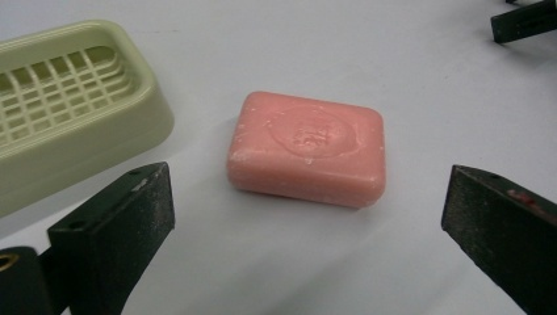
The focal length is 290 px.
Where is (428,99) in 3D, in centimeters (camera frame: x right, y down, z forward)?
(10.7, -4.2, 20.2)

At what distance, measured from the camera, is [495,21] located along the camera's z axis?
9.23 inches

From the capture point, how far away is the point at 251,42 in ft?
0.730

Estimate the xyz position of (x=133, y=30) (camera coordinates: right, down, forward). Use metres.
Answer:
(-0.114, -0.099, 0.221)

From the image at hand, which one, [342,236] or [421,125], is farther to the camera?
[421,125]

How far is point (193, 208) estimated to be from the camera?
14.5 cm

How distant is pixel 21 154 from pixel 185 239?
0.260 feet

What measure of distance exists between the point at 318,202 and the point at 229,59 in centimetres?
12.6

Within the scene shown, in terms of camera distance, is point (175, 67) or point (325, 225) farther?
point (175, 67)

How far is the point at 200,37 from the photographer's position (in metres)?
0.222

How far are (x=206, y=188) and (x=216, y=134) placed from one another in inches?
1.42

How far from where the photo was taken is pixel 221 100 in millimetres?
187

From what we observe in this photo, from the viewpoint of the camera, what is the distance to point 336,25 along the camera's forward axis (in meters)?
0.244

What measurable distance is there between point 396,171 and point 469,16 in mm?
208

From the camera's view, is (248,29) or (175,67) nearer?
(175,67)

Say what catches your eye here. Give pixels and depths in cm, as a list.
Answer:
- soap (305,147): 13.5 cm
- dish (67,99): 15.8 cm

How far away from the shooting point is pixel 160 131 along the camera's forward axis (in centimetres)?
16.1

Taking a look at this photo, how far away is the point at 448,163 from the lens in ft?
0.563
